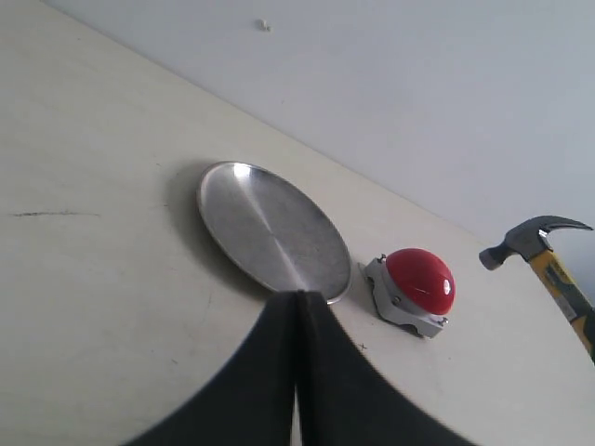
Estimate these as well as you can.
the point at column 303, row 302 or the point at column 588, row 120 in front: The point at column 303, row 302.
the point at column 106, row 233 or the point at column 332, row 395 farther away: The point at column 106, row 233.
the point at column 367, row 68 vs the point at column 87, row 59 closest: The point at column 87, row 59.
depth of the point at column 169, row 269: 14.8 inches.
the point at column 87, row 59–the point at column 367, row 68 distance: 14.8 inches.
